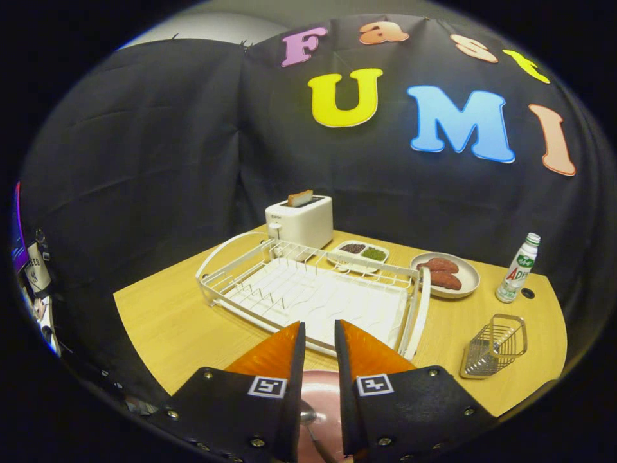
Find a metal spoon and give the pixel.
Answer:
(309,417)

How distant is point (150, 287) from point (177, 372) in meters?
0.365

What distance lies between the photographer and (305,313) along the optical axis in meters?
0.390

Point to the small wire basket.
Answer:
[495, 346]

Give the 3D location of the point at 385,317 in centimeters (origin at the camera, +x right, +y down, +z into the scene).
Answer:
(14.8, 18.9, 35.5)

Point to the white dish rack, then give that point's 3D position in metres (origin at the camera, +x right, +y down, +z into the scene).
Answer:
(315, 292), at (0.015, 0.157, 0.453)

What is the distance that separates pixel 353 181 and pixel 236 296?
1.959 feet

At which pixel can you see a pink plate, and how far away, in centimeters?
[321,393], 20.1 centimeters

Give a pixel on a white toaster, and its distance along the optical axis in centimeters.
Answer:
[300, 220], 55.0 centimeters

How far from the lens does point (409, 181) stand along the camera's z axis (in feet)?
2.096

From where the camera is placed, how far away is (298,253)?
0.575 metres

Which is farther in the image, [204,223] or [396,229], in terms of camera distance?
[204,223]

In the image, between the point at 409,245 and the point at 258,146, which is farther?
the point at 258,146

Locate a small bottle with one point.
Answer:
[518, 268]

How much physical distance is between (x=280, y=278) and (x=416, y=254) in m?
0.443

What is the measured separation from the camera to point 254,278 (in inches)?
20.23

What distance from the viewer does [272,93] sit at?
0.805 meters

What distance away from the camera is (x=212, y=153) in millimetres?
893

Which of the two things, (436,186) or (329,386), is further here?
(436,186)

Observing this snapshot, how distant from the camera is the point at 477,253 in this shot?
0.551m

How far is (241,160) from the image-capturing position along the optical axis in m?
1.047

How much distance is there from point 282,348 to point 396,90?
2.770ft

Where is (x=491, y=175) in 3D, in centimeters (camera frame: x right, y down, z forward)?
(56.9, -21.5, 45.1)
